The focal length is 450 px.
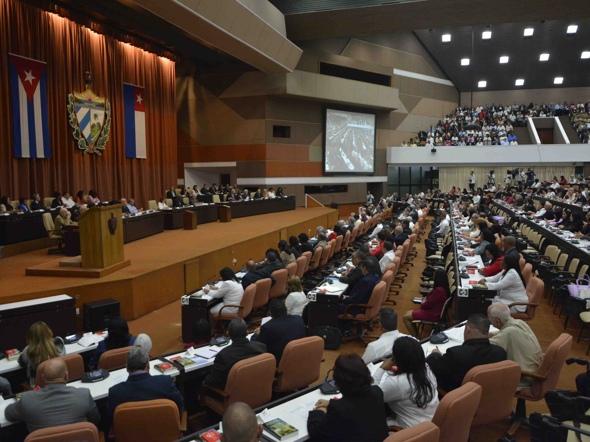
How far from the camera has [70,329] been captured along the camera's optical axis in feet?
19.9

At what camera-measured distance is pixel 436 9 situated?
1655 centimetres

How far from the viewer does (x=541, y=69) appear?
91.7 feet

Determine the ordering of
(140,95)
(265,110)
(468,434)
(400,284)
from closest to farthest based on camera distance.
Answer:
1. (468,434)
2. (400,284)
3. (140,95)
4. (265,110)

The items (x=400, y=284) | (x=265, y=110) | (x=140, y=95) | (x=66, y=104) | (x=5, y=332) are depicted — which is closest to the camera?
(x=5, y=332)

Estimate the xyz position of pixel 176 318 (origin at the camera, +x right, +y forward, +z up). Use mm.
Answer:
(-1954, 7366, -1596)

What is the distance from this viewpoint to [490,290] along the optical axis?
5.84 meters

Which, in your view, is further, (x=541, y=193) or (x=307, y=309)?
(x=541, y=193)

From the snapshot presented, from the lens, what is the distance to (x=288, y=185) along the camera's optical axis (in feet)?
72.2

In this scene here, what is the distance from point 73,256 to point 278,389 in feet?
22.2

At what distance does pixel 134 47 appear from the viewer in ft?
54.1

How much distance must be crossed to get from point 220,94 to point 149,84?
4.16 m

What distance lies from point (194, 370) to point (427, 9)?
54.0 ft

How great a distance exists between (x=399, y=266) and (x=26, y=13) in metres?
11.9

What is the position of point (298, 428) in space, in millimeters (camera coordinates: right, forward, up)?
(23, 2837, -1308)

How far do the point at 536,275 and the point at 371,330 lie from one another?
3.59 meters

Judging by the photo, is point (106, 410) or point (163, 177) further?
point (163, 177)

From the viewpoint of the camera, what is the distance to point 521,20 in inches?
707

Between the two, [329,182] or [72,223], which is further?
[329,182]

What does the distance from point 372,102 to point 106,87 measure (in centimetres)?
1379

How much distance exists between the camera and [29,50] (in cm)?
1226

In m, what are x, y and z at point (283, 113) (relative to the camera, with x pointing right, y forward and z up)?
(-0.56, 21.52, 5.15)

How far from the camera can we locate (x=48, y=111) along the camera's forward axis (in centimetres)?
1285
